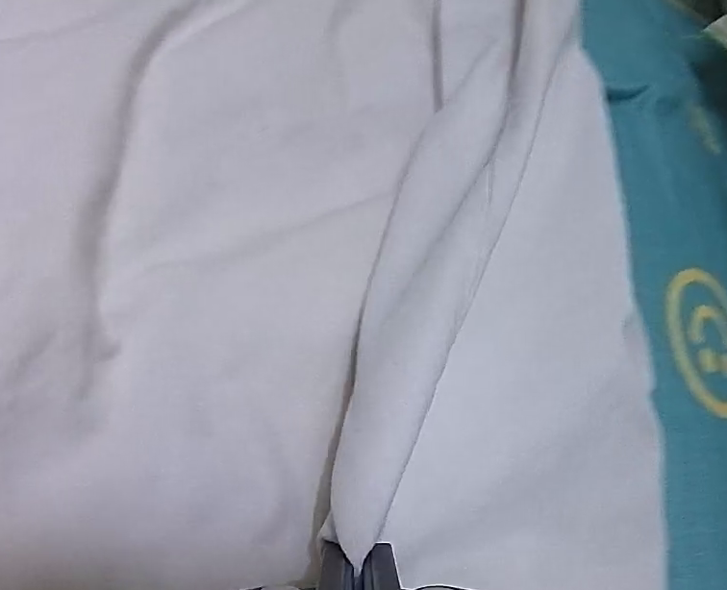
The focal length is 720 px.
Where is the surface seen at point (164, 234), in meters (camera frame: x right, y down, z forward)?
(-0.057, -0.018, 0.202)

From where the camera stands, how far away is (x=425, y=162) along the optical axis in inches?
9.82

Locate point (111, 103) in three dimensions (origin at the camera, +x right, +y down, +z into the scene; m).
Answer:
(-0.077, -0.061, 0.208)

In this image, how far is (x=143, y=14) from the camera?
23.3 centimetres

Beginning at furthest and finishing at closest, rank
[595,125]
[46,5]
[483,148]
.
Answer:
[595,125], [483,148], [46,5]

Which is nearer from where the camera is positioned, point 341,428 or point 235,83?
point 341,428

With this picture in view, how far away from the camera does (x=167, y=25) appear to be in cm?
23.6

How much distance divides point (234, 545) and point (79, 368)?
0.060 metres

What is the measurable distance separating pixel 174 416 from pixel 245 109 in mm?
109

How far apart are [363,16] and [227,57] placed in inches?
2.53

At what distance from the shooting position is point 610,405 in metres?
0.245

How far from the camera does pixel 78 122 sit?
20.0 centimetres

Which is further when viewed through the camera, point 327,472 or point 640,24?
point 640,24

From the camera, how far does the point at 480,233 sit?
0.239m

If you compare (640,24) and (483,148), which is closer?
(483,148)

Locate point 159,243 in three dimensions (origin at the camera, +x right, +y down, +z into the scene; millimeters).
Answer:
(-58, -16, 200)

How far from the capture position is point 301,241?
0.220 m

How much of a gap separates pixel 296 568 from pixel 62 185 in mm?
123

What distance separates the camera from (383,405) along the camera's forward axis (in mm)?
192

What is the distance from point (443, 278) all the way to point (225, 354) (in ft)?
0.238

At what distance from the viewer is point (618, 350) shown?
0.258 m

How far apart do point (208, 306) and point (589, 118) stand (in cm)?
20.1

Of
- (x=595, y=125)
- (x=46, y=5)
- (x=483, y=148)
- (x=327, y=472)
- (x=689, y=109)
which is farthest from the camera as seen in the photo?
(x=689, y=109)
